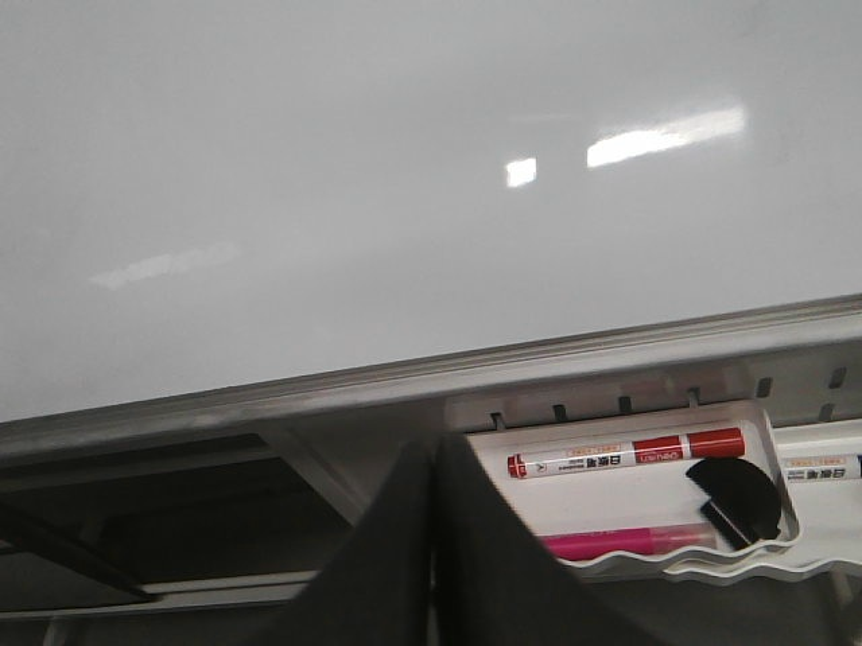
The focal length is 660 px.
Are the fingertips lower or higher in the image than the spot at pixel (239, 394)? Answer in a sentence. In the image, the fingertips appear lower than the spot at pixel (239, 394).
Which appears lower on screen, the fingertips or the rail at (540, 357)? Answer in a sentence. The fingertips are lower in the shot.
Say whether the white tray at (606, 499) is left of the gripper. Nope
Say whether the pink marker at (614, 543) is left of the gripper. Nope
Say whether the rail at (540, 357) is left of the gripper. Nope
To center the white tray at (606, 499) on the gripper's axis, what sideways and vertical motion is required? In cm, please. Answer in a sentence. To line the gripper up with the white tray at (606, 499) in its own frame, it should move 11.0 centimeters to the right and 18.7 centimeters down.
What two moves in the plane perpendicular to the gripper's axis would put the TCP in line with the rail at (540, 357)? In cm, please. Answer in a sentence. To line the gripper up with the rail at (540, 357) in its own frame, it should move 4.9 centimeters to the right and 5.3 centimeters down.
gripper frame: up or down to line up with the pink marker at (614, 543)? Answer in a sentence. In gripper coordinates, pointing straight at the pink marker at (614, 543) requires the gripper to move down.
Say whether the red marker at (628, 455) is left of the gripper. Nope
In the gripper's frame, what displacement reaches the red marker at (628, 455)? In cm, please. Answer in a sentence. In the gripper's own frame, the offset from the fingertips to the red marker at (628, 455) is 12.6 centimeters to the right, 16.5 centimeters down and 26.2 centimeters forward.
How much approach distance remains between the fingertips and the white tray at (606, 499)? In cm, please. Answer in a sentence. The approach-axis offset between the TCP and the white tray at (606, 499) is 24.7 centimeters.
